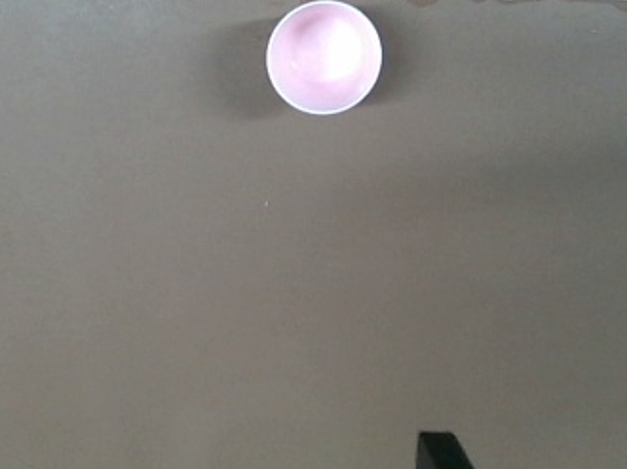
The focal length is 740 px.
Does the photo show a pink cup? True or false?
True.
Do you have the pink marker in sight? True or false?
False.
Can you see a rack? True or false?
False.
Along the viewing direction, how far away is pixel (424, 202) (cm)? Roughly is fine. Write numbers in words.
Sixty-two centimetres.
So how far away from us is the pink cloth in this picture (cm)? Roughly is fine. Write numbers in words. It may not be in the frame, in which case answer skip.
skip
